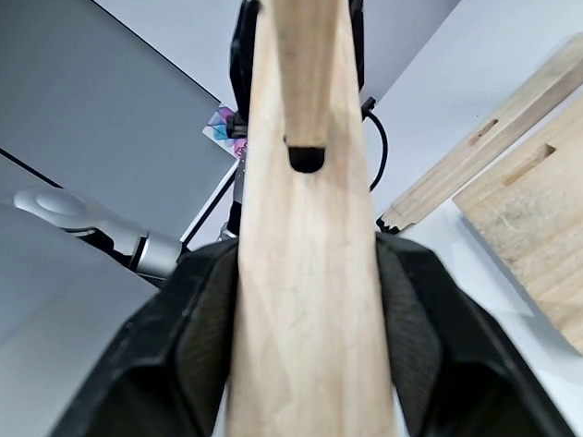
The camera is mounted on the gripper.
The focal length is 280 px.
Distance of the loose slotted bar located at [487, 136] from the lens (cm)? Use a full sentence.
From the lens, the loose slotted bar located at [487, 136] is about 27.2 centimeters away.
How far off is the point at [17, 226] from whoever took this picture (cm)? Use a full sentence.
Looking through the camera, the point at [17, 226] is about 21.8 centimeters away.
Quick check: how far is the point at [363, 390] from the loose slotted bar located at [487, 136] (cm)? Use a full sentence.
Going straight from the point at [363, 390] to the loose slotted bar located at [487, 136] covers 29.4 centimeters.
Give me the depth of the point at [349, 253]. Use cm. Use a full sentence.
The point at [349, 253] lies at roughly 7.9 centimeters from the camera.
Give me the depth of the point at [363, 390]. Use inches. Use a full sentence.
The camera is separated from the point at [363, 390] by 2.6 inches.
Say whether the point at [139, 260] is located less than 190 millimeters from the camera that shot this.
No.
